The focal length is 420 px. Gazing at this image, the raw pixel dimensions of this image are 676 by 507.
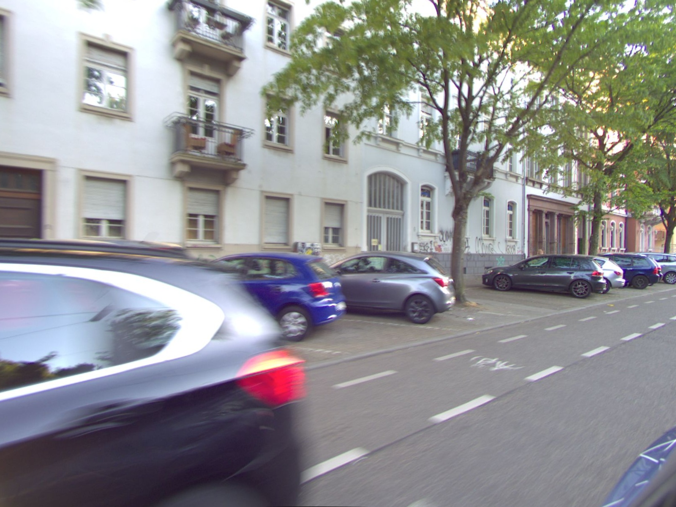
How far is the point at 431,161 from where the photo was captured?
1885 cm

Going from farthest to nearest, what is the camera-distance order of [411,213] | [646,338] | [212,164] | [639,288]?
[639,288] > [411,213] > [212,164] > [646,338]

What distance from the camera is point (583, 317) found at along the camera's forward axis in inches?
423

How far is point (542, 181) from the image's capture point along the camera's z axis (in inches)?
1040

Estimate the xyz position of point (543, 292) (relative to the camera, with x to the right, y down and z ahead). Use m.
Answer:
(7.79, 1.41, 16.35)

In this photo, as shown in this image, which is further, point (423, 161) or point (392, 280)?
point (423, 161)

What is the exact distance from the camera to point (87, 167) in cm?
971

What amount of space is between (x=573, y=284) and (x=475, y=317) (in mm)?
7317

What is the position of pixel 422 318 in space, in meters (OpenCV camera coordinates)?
(1.79, 1.33, 9.06)

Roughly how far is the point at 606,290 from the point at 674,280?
10894 millimetres

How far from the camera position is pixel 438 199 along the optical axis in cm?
1921

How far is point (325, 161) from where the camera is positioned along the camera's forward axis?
14.6 meters

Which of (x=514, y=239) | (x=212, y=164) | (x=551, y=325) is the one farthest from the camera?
(x=514, y=239)

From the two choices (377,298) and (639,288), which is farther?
(639,288)

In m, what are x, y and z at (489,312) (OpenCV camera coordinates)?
(3.85, 1.44, 10.90)

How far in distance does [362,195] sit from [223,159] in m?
5.81

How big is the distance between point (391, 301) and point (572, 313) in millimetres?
5572

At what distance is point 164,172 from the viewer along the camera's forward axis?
10.9m

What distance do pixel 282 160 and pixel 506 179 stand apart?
14956 mm

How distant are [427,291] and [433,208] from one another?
10.9 metres

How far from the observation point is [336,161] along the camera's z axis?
1504 centimetres

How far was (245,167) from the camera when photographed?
41.2ft
